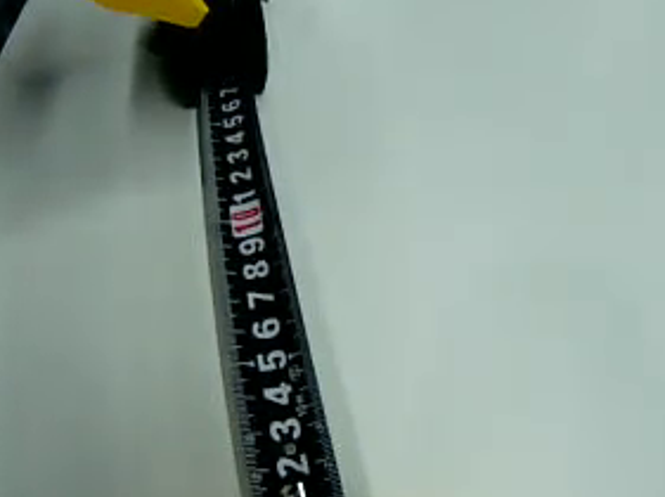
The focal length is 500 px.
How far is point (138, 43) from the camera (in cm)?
24.6
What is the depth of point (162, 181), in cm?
19.2
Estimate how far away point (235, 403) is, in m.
0.133
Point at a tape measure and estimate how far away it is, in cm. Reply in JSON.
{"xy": [285, 446], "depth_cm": 12.5}
